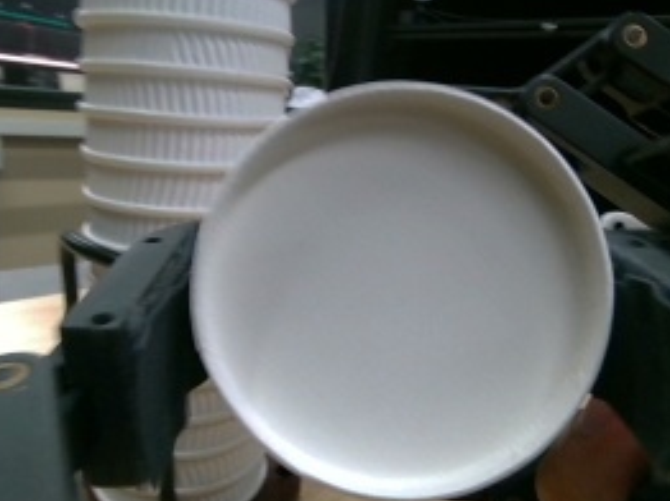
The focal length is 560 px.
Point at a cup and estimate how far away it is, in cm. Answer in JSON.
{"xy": [402, 287], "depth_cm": 8.8}
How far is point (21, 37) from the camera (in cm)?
162.4
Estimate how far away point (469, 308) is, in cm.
8.6
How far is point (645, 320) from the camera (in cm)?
7.6
